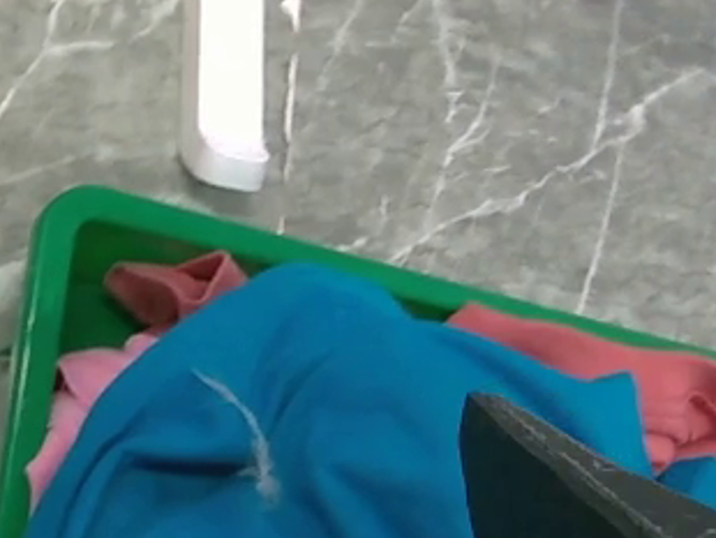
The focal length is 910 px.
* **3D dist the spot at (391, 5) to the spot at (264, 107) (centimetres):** 10
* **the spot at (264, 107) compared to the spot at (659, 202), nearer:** spot at (264, 107)
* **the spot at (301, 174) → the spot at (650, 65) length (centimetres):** 27
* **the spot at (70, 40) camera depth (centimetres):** 35
